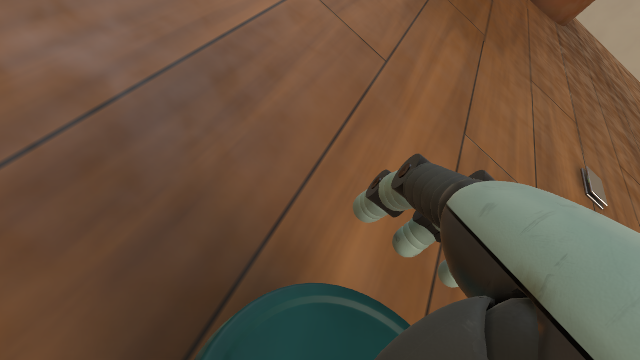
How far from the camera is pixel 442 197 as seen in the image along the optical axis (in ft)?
0.430

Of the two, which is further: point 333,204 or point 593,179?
point 593,179

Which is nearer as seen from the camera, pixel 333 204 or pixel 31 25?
pixel 31 25

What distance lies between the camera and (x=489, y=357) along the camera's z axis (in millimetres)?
71

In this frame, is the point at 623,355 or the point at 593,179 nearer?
the point at 623,355

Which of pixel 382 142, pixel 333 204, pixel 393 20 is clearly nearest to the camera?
pixel 333 204

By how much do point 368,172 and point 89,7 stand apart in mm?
191

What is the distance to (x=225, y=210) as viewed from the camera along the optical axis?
0.235m

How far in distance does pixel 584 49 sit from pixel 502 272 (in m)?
1.398

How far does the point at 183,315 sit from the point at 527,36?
911mm

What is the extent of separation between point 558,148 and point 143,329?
584mm

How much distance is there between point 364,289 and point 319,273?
0.097ft

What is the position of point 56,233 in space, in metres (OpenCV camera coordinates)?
(-0.098, 0.020, 0.180)

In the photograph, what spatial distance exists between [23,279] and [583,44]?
1.455m

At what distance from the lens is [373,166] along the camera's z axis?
336 mm

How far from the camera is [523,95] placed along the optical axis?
0.666 meters

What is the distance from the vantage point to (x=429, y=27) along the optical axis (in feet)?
1.940

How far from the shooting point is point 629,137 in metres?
0.942

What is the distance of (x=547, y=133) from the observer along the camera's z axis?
24.81 inches

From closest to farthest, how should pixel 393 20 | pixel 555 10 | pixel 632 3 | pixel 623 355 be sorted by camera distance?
1. pixel 623 355
2. pixel 393 20
3. pixel 555 10
4. pixel 632 3

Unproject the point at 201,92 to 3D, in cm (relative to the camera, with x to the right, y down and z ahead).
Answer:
(-6.7, -4.9, 27.4)

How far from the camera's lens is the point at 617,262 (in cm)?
6.7

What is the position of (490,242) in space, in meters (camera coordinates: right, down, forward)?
(0.032, 0.012, 0.090)
